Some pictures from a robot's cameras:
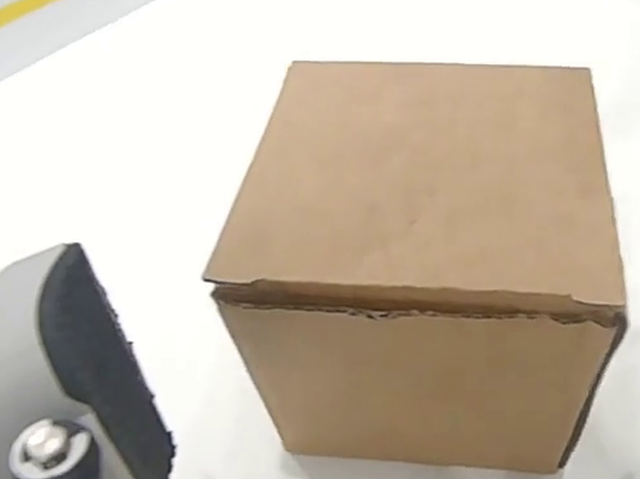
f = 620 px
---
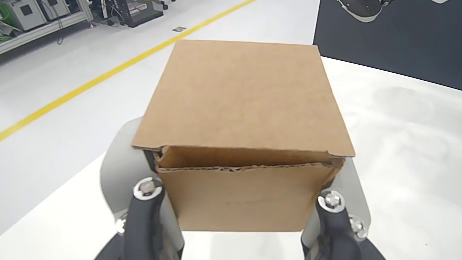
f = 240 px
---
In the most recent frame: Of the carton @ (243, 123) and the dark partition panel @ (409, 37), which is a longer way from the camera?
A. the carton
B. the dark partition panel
B
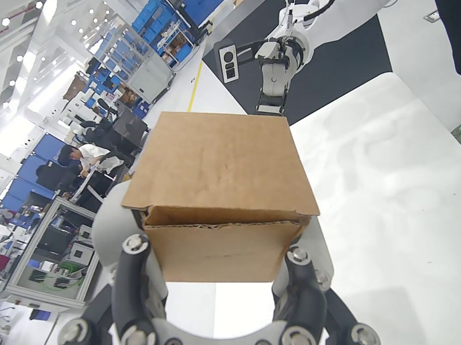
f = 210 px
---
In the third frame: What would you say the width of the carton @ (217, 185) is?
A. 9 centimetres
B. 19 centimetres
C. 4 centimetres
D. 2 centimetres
A
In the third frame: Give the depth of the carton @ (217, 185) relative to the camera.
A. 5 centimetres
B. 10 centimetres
B
